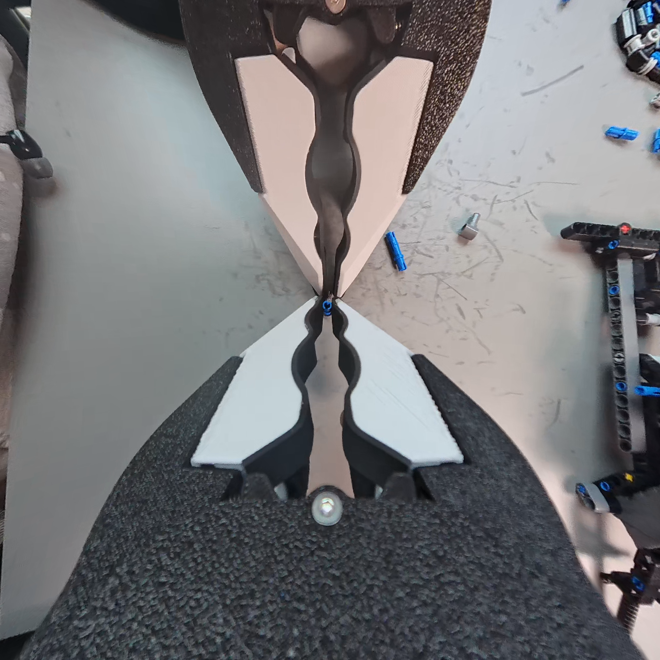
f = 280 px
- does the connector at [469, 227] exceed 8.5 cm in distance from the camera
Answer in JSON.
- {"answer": true}
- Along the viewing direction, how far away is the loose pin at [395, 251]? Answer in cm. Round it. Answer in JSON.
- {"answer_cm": 16}
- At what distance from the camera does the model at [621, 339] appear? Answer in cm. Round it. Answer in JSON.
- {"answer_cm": 16}
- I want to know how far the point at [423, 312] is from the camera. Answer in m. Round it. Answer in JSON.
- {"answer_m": 0.17}
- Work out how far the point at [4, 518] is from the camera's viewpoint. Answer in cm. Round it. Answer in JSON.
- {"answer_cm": 16}
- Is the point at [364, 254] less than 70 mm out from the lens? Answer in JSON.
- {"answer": false}
